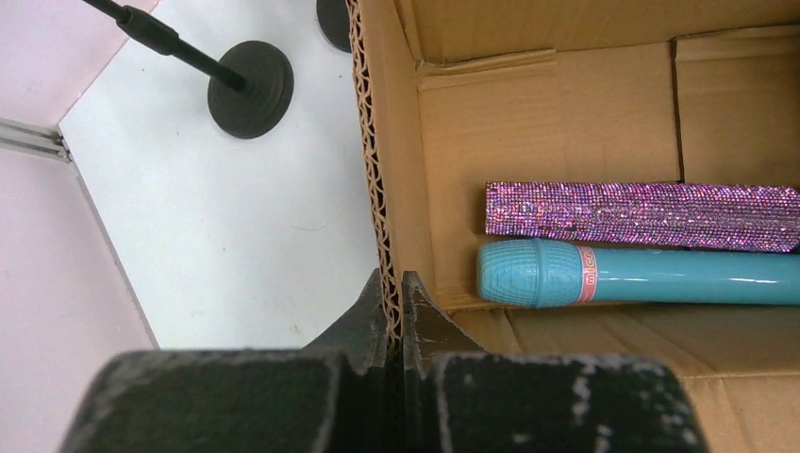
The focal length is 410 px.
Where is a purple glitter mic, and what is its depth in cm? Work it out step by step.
Location: (731, 217)
Endpoints: (641, 243), (643, 183)
Size in pixels = √((643 - 641)² + (243 - 183)²) = 60 px
True size ≈ 3.9 cm
Depth = focal length · true size / size in pixels = 410 · 3.9 / 60 = 26.6 cm
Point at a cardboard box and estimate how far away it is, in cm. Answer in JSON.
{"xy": [524, 90], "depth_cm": 30.0}
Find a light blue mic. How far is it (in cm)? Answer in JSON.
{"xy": [537, 273], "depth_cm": 24.9}
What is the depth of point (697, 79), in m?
0.287
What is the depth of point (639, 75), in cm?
29.3
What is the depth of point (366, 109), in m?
0.125
